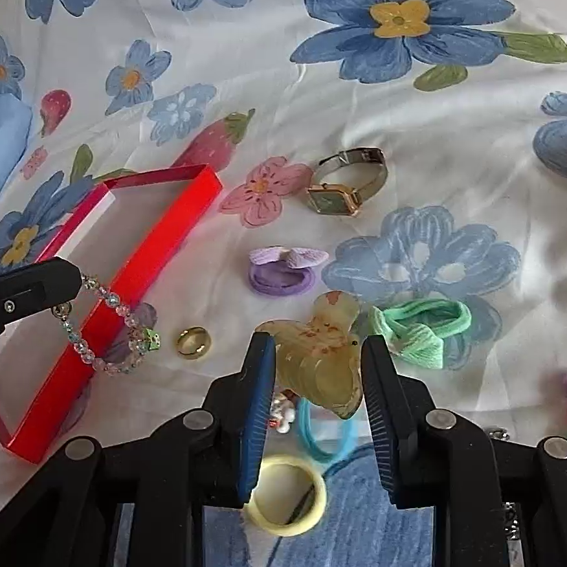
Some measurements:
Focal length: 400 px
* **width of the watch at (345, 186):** 68 millimeters
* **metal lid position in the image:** Not found
